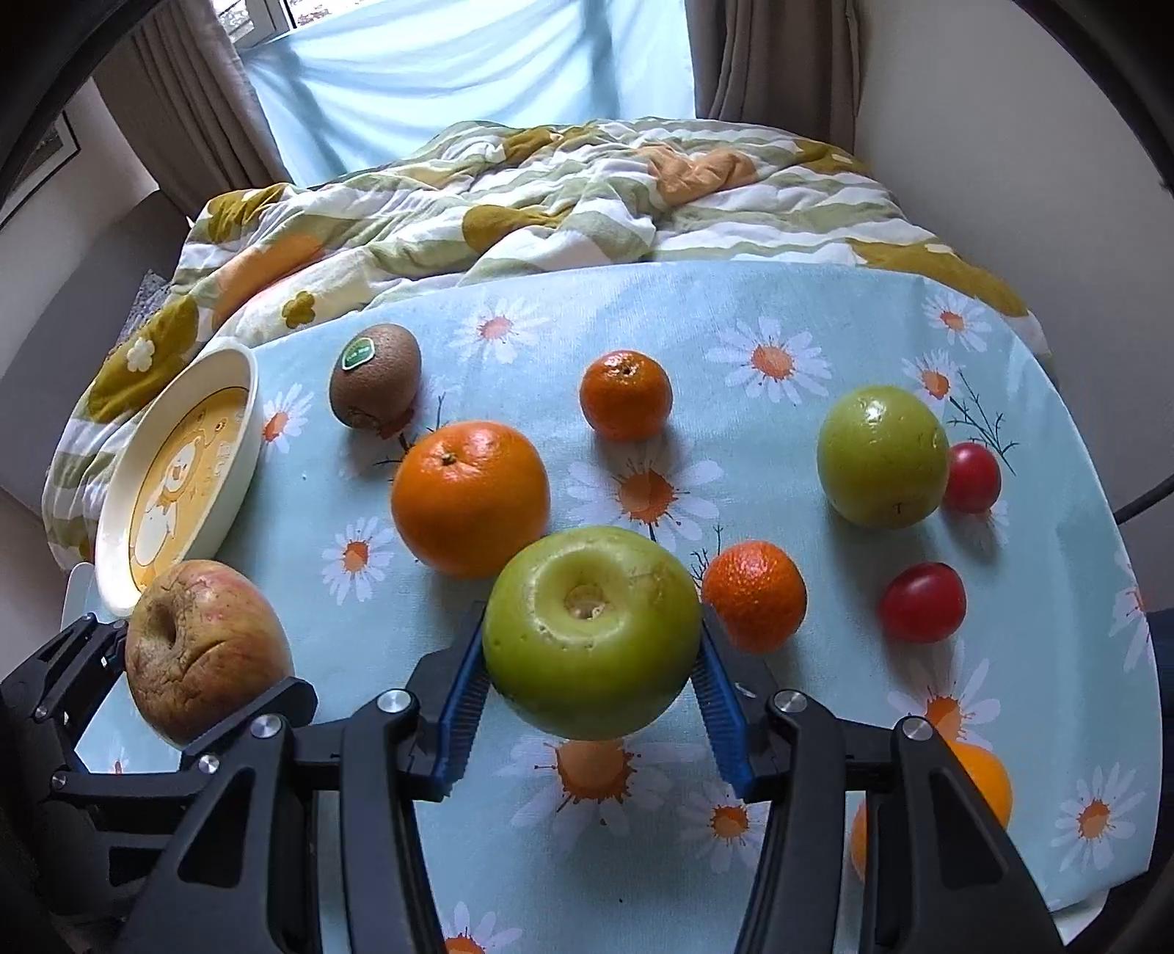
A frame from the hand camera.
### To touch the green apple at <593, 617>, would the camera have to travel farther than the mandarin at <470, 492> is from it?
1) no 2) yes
1)

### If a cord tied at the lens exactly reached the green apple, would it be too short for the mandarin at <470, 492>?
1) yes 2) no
1)

